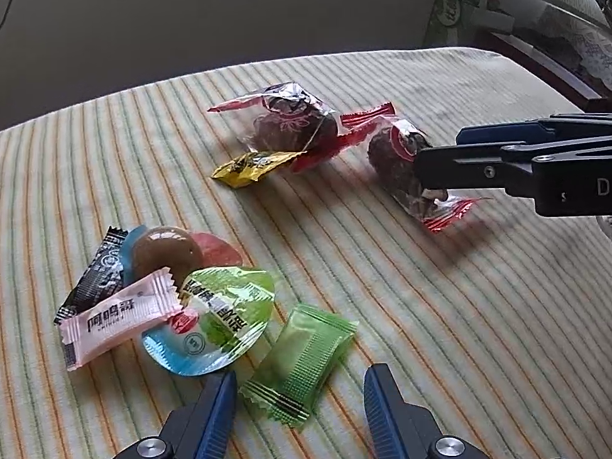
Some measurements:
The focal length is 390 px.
> Poking the brown egg-shaped sweet at (166, 246) so it drifts toward the green packet at (288, 380): left or right side, as the camera sees it?
left
> Scanning the photo from top to bottom, which of the green packet at (288, 380) or the brown egg-shaped sweet at (166, 246) would you reach first?
the brown egg-shaped sweet
> Which side should I shove the brown egg-shaped sweet at (166, 246) from, right or left, so it slides out of the frame across the more distant side edge?
left
